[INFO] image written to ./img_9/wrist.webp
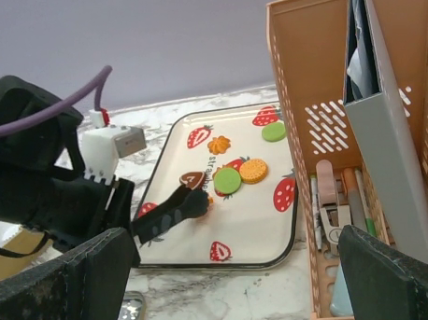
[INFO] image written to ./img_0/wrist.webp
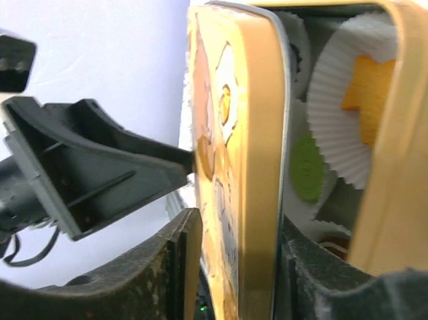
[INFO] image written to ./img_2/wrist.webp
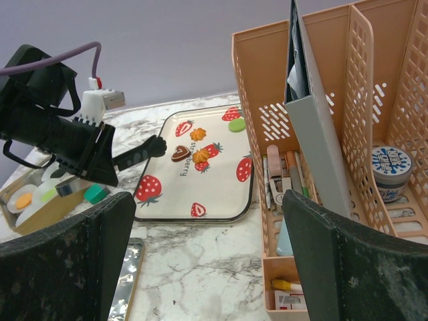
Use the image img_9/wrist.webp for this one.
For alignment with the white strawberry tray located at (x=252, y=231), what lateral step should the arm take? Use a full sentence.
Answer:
The left-right offset of the white strawberry tray located at (x=252, y=231) with respect to the end effector is 1.7 centimeters to the right.
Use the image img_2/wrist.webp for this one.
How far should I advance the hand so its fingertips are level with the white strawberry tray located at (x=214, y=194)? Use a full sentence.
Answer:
Projected onto the approach axis, the distance from the fingertips to the white strawberry tray located at (x=214, y=194) comes to 21.7 centimeters.
